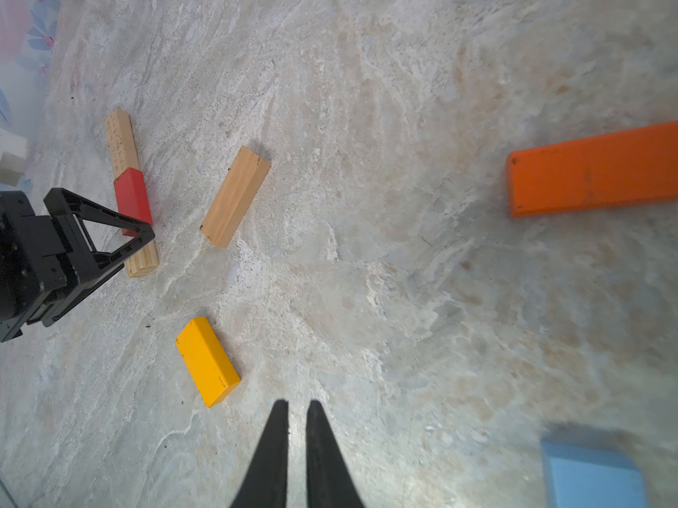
### Project the fingertip-to-orange block at pixel x=607, y=168 vector onto the approach axis: how long is it in centimeters? Digits only.
6.8

### how much to nudge the hand left or right for the light blue block at pixel x=594, y=475
Report lengths in centimeters. Digits only. Positive means left.
-12.4

### Give the along-axis distance from the fingertip plane to the yellow block at pixel x=208, y=360. Report lengths in centimeters. Digits only.
10.2

### How far is the light blue block at pixel x=594, y=475 displaced vertically from the end effector's aim, in the end effector frame in centimeters? Digits only. Count up as positive.
-4.4

